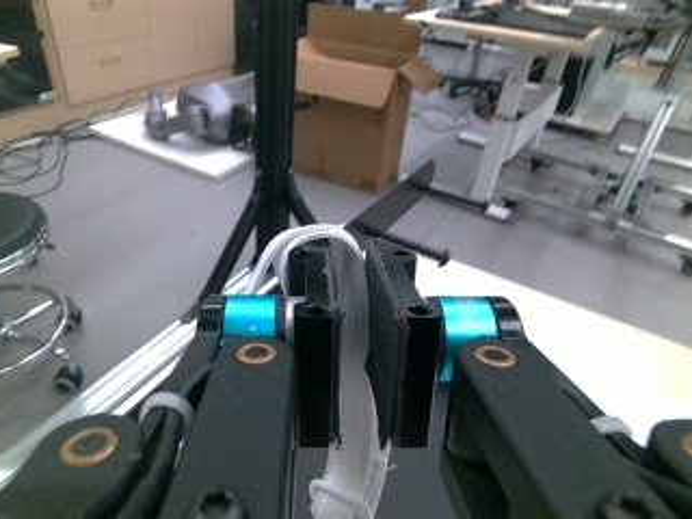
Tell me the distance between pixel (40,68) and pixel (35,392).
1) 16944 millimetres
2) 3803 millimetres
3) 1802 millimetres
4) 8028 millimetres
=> 3
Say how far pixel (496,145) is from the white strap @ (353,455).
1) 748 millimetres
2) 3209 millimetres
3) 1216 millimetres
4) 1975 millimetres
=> 4
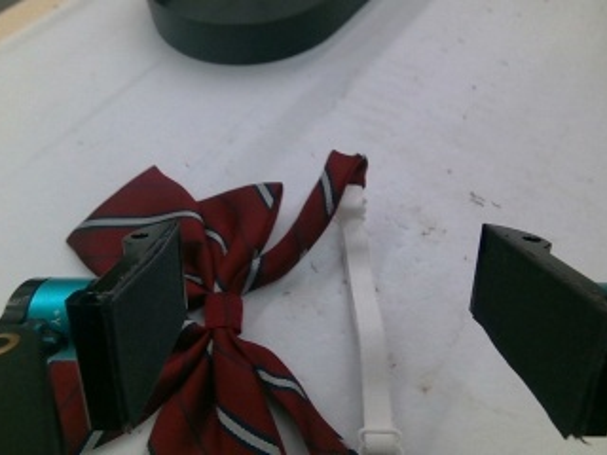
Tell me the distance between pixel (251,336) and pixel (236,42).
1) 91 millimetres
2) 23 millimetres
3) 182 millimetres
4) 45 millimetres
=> 3
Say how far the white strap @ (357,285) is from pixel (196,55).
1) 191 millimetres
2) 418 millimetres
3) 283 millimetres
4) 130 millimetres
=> 1
